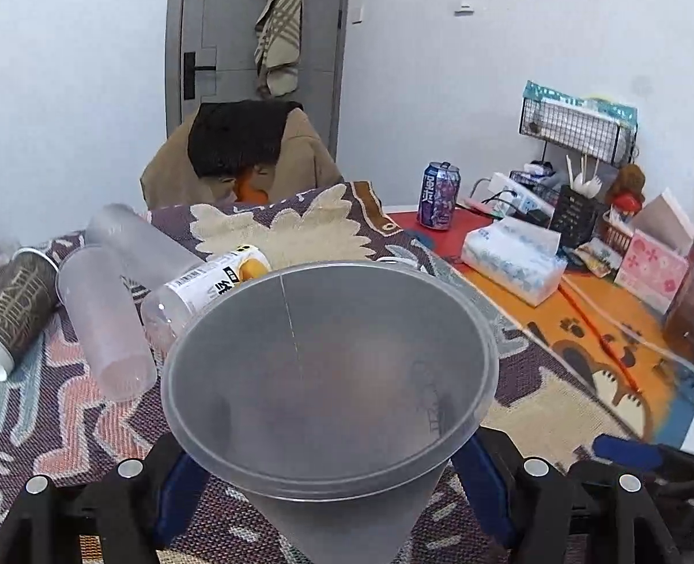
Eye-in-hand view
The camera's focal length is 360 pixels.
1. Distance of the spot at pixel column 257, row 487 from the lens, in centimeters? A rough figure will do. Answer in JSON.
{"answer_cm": 6}
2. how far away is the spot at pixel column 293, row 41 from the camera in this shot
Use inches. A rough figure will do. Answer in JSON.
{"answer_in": 52}
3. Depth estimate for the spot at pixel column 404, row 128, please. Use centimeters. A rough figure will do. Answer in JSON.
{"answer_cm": 137}
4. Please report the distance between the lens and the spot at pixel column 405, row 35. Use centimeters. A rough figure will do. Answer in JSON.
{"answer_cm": 119}
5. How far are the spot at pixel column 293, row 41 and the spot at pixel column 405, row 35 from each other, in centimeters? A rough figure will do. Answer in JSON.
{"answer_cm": 50}
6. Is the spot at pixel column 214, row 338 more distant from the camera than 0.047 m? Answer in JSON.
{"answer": true}
